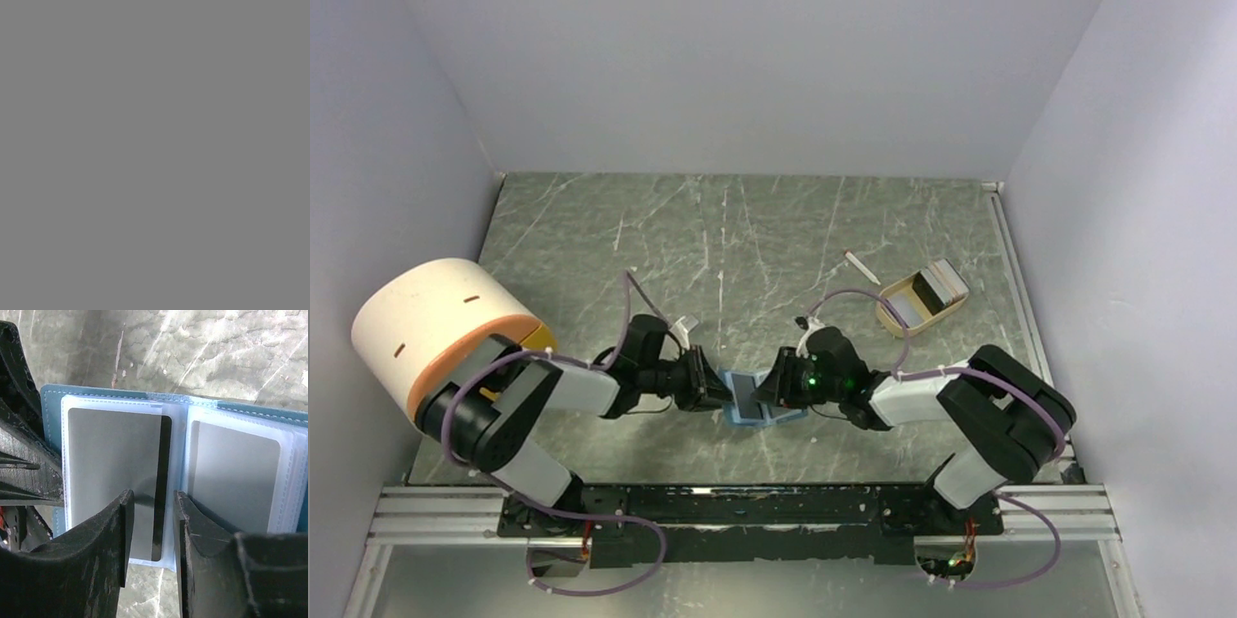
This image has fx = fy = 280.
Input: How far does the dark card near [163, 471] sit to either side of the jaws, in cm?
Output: 0.5cm to the right.
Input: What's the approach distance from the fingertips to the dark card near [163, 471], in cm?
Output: Approx. 0.6cm.
